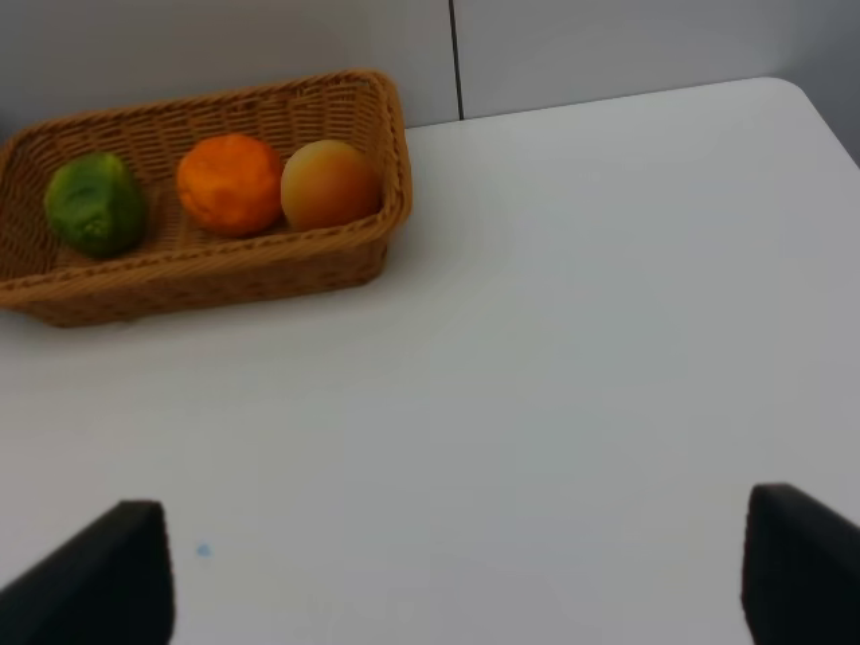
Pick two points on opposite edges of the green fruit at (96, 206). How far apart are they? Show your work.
Real span ≈ 6.4 cm
Edge pixels: (53, 228), (139, 185)
Apparent span = √((139 - 53)² + (228 - 185)²) = 96 px
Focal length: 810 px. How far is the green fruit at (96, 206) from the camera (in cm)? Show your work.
Distance from the camera = focal length · real span / apparent span = 810 · 6.4 / 96 = 54.0 cm
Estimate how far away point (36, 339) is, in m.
0.560
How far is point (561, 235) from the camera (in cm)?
57.0
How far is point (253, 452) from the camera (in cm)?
47.2
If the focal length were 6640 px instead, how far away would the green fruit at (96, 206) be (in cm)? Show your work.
Distance from the camera = focal length · real span / apparent span = 6640 · 6.4 / 96 = 442.7 cm
